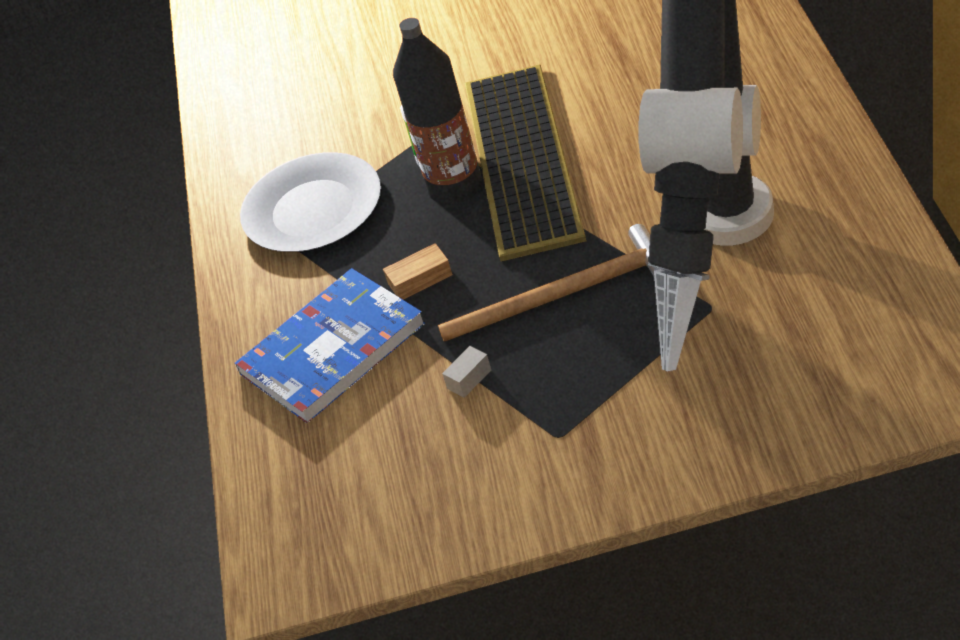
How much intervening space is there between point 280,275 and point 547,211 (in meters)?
0.419

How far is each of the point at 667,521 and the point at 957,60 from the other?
4.913 ft

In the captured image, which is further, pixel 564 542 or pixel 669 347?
pixel 564 542

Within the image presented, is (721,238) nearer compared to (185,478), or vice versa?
(721,238)

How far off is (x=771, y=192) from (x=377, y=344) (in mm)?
608

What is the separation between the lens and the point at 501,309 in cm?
226.0

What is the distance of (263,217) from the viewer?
2528 millimetres

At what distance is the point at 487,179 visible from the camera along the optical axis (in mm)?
2474

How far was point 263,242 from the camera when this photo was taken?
2.472 m

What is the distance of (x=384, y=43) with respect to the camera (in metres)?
2.807

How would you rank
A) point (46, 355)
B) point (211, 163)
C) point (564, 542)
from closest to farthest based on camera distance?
point (564, 542) → point (211, 163) → point (46, 355)

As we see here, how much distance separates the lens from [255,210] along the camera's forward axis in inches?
99.89

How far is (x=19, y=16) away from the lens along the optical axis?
4699mm

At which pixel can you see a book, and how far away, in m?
(329,344), 2.278 m

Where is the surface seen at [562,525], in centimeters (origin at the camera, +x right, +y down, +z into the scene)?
(10.4, 25.8, 200.9)

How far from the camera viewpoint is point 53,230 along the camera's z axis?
4.050 metres

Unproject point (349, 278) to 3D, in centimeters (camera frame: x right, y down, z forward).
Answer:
(-19.3, -6.1, 236.5)

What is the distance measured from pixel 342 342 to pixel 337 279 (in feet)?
0.534
